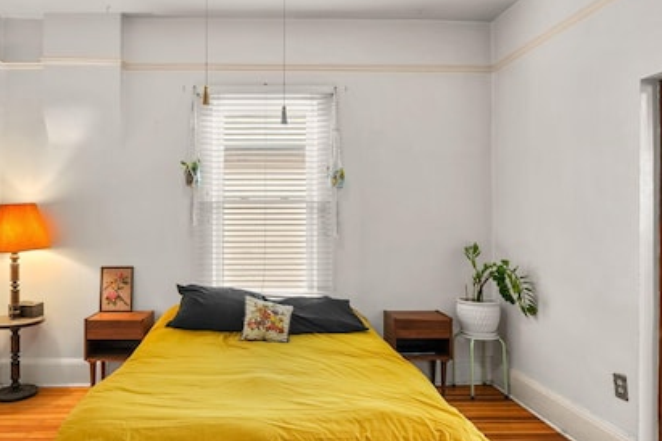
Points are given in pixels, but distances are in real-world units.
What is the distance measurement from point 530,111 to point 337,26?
5.14ft

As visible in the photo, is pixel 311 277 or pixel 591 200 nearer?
pixel 591 200

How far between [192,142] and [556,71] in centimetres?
254

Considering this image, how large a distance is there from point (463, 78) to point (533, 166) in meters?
1.00

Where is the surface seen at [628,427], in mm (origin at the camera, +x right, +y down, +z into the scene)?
(1528, 1082, 2855)

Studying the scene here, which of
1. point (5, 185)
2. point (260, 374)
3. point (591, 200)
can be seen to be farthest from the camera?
point (5, 185)

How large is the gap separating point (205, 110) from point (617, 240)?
2.88 metres

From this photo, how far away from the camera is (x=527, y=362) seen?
385cm

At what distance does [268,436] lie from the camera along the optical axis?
1.78 m

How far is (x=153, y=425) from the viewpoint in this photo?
5.81 ft

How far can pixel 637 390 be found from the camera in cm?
281

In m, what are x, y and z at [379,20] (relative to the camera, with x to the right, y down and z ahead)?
(0.35, -1.55, 4.22)

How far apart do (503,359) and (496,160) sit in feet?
5.06

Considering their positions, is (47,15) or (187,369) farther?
(47,15)

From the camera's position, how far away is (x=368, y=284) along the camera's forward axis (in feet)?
13.7

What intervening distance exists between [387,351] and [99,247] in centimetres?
233

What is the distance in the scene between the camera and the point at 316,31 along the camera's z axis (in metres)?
4.15

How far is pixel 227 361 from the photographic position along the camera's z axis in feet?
8.78

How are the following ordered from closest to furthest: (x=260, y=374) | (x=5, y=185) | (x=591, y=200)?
1. (x=260, y=374)
2. (x=591, y=200)
3. (x=5, y=185)

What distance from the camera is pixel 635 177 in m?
2.86

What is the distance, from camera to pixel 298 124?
4128 mm

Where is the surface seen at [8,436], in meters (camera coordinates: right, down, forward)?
(-1.96, 1.32, 2.88)

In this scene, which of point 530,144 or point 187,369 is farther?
point 530,144
